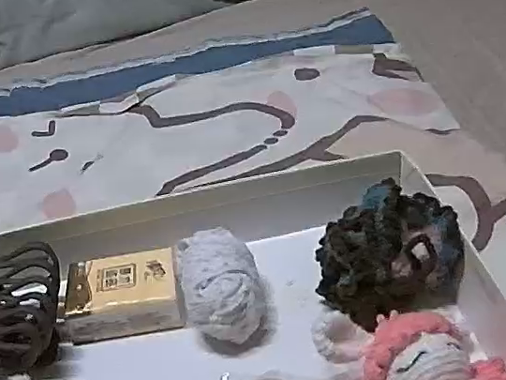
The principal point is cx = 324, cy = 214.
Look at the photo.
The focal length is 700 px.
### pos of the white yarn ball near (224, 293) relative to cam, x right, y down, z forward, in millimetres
[-58, 45, 395]

